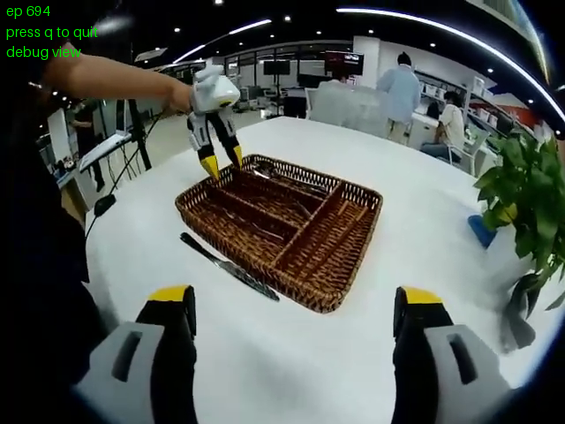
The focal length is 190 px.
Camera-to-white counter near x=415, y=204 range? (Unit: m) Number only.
0.404
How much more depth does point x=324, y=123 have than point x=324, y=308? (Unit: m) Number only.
0.786
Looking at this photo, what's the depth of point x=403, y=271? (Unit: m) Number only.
0.260
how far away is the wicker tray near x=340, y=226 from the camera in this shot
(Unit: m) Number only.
0.336
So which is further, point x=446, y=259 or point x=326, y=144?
point x=326, y=144
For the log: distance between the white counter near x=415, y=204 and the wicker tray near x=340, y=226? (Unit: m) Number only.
0.240
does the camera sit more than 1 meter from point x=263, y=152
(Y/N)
N
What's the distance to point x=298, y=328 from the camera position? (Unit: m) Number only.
0.200
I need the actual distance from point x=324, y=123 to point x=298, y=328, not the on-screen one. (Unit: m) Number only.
1.030
